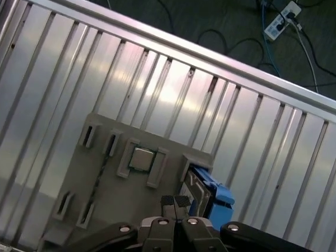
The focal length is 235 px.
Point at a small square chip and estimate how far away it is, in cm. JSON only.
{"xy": [142, 158], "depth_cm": 35.2}
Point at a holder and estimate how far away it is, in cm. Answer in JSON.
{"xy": [99, 187], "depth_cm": 35.7}
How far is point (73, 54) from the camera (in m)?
0.37
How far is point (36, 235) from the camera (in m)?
0.36
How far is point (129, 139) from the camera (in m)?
0.35
